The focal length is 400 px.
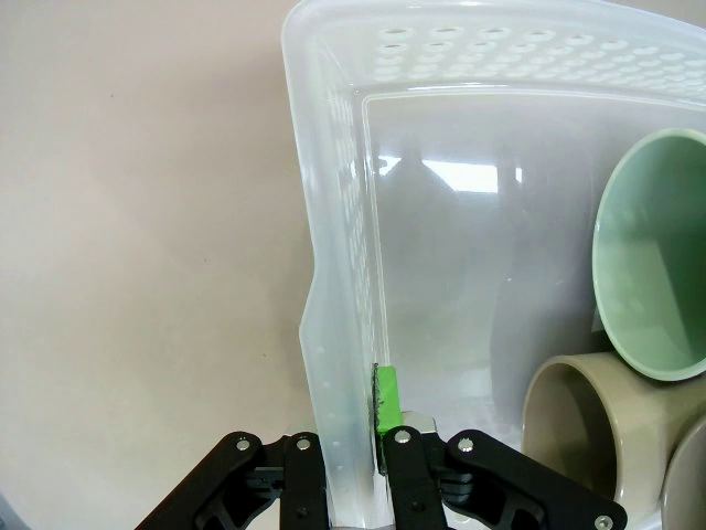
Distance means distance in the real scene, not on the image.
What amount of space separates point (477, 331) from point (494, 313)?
1.2 cm

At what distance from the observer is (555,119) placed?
0.479 feet

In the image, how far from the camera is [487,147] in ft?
0.50

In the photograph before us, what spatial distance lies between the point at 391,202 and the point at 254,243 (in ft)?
0.20

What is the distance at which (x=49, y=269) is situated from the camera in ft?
0.60

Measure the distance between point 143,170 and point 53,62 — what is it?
87 mm

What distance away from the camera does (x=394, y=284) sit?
0.17m

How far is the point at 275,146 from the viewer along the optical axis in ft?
0.51

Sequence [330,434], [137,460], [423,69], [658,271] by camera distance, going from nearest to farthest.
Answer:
1. [330,434]
2. [423,69]
3. [658,271]
4. [137,460]

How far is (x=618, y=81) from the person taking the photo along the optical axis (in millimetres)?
125

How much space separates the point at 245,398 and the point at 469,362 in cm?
11.4

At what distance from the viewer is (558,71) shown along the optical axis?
4.75 inches

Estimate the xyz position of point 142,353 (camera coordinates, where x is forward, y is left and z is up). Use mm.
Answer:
(192, 113, -45)

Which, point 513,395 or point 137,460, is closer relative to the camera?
point 513,395

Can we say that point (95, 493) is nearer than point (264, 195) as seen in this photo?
No

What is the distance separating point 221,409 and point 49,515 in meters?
0.33

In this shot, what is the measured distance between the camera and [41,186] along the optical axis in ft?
0.54

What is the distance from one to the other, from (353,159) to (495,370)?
0.12m

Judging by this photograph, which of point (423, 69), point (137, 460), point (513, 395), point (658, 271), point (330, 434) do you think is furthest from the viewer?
point (137, 460)

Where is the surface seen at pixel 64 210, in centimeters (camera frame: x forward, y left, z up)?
(16.9, 15.0, 3.2)

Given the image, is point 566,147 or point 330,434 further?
point 566,147

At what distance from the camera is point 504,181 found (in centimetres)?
15.5

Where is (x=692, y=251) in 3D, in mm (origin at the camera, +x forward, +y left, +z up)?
(147, -168, 10)
